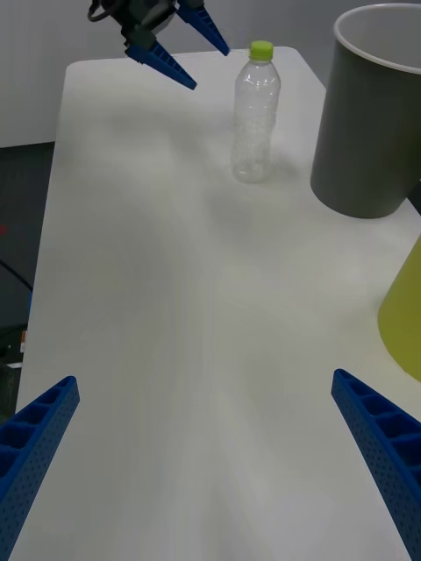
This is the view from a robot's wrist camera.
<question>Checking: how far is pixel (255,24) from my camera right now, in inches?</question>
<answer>57.3 inches</answer>
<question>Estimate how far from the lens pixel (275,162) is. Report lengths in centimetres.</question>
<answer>63.1 centimetres</answer>
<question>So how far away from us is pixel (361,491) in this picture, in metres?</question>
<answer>0.334 metres</answer>
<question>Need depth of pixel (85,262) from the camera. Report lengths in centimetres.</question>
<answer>46.1 centimetres</answer>
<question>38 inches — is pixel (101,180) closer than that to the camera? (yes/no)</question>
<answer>Yes</answer>
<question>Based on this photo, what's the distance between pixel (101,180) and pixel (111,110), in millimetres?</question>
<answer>222 millimetres</answer>
